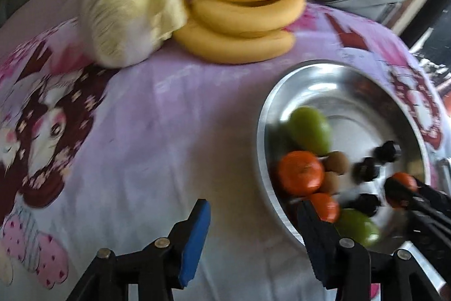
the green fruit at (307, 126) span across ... 5.2 cm
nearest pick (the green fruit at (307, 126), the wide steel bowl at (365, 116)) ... the green fruit
